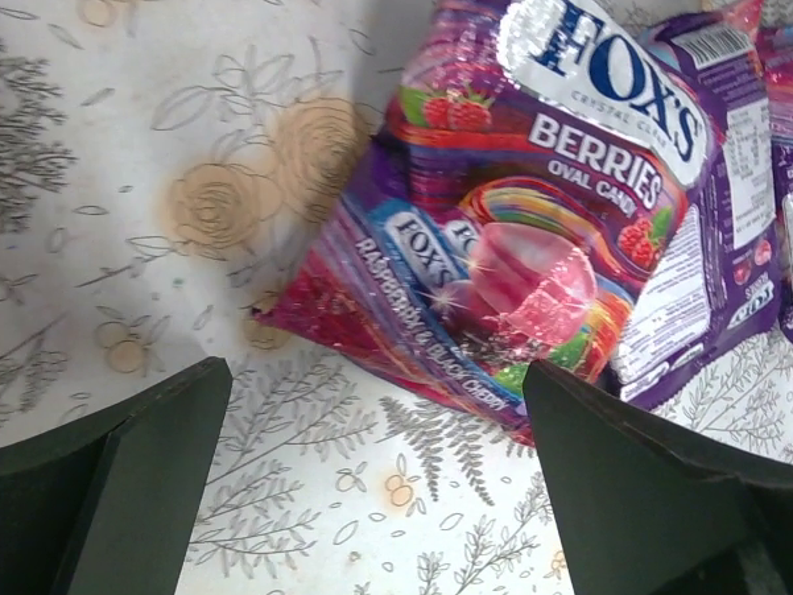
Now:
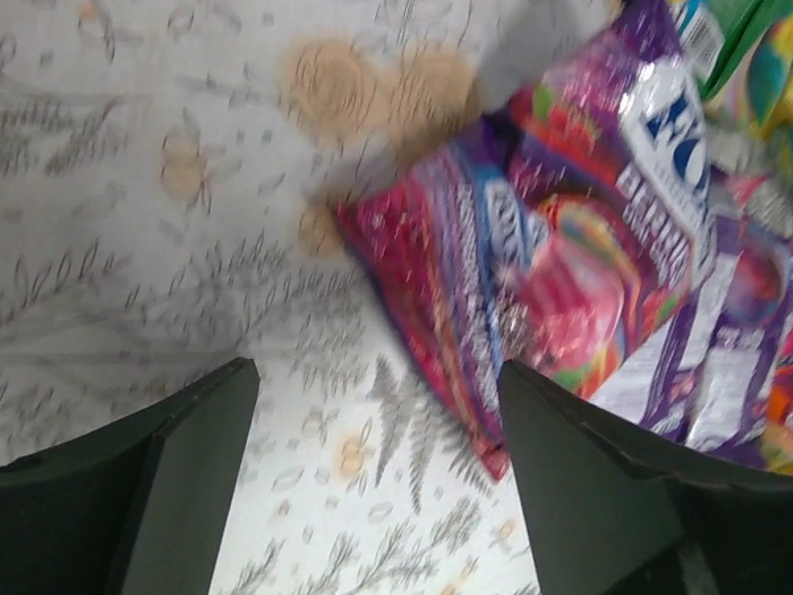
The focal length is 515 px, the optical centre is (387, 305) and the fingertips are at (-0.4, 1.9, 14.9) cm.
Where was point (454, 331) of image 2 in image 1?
[422, 368]
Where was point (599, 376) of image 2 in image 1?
[610, 325]
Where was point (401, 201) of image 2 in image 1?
[308, 283]
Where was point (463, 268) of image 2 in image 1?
[398, 314]
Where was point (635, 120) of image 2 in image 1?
[525, 66]
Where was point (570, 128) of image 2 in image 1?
[455, 115]
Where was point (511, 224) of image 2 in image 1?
[428, 249]
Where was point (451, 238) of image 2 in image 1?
[373, 292]
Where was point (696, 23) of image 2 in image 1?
out of view
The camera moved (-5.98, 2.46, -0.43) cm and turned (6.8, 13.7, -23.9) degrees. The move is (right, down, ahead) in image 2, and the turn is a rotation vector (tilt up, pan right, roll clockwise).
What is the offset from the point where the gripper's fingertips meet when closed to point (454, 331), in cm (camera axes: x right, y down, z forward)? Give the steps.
Same point in image 1: (422, 368)
Lens distortion: small
Corrected for the turn = (422, 368) rotated by (-6.8, -13.7, 23.9) degrees = (258, 415)
Disparity in x = 258 - 454 = -196 px
Pixels from centre = 258 - 387 = -129 px
Depth = (focal length · move right - pixels from centre · move ahead) / disparity = (515 · (-5.98) - (-129) · (-0.43)) / (-196) = (-3079.7 - 55.47) / (-196) = -3135.17 / (-196) = 16.0 cm
Right of the camera = (x - centre x) · depth / focal length = (454 - 387) · 16.0 / 515 = 2.1 cm
Down from the camera = (y - centre y) · depth / focal length = (331 - 305) · 16.0 / 515 = 0.8 cm
Offset = (right, down, depth) - fingertips = (2.1, 0.8, 16.0) - (-0.4, 1.9, 14.9) = (2.5, -1.1, 1.1) cm
Would the fingertips close on that exact spot? maybe
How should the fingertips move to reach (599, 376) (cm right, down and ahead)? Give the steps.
Same point in image 1: (610, 325)
Lens distortion: small
Corrected for the turn = (610, 325) rotated by (-6.8, -13.7, 23.9) degrees = (444, 442)
Disparity in x = 444 - 599 = -155 px
Pixels from centre = 444 - 387 = 57 px
Depth = (focal length · move right - pixels from centre · move ahead) / disparity = (515 · (-5.98) - 57 · (-0.43)) / (-155) = (-3079.7 - (-24.51)) / (-155) = -3055.19 / (-155) = 19.7 cm
Right of the camera = (x - centre x) · depth / focal length = (599 - 387) · 19.7 / 515 = 8.1 cm
Down from the camera = (y - centre y) · depth / focal length = (376 - 305) · 19.7 / 515 = 2.7 cm
Offset = (right, down, depth) - fingertips = (8.1, 2.7, 19.7) - (-0.4, 1.9, 14.9) = (8.5, 0.8, 4.8) cm
Would the fingertips close on that exact spot? no
